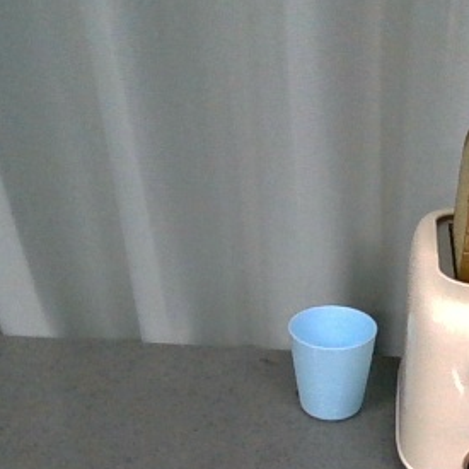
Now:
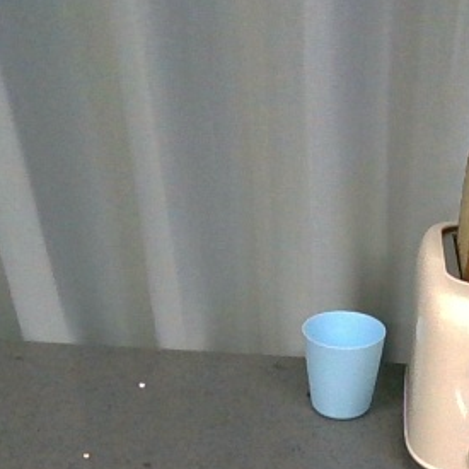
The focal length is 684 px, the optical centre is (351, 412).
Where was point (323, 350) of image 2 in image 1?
[310, 350]
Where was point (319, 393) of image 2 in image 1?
[307, 394]
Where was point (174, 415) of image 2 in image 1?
[156, 417]
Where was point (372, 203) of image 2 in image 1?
[363, 189]
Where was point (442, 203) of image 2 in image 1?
[437, 190]
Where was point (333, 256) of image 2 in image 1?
[322, 246]
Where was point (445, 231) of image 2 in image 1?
[441, 220]
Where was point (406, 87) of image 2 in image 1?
[398, 64]
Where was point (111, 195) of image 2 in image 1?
[87, 182]
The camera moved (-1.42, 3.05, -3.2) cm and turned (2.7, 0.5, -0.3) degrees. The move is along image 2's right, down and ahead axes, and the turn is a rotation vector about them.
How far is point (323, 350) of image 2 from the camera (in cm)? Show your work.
In image 1: (310, 350)
Lens distortion: small
With the camera's turn undone = (310, 350) rotated by (-2.7, -0.5, 0.3) degrees = (304, 382)
Shift in y = 382 - 350 = 32 px
Pixels from centre = 382 - 412 = -30 px
Depth = (focal length * move down - pixels from centre * move ahead) / shift = (684 * 3.05 - (-30) * (-3.2)) / 32 = (2086.2 - 96) / 32 = 1990.2 / 32 = 62.2 cm
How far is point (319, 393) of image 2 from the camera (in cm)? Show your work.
In image 1: (307, 394)
Lens distortion: small
With the camera's turn undone = (307, 394) rotated by (-2.7, -0.5, 0.3) degrees = (301, 426)
Shift in y = 426 - 393 = 33 px
Pixels from centre = 426 - 412 = 14 px
Depth = (focal length * move down - pixels from centre * move ahead) / shift = (684 * 3.05 - 14 * (-3.2)) / 33 = (2086.2 - (-44.8)) / 33 = 2131 / 33 = 64.6 cm
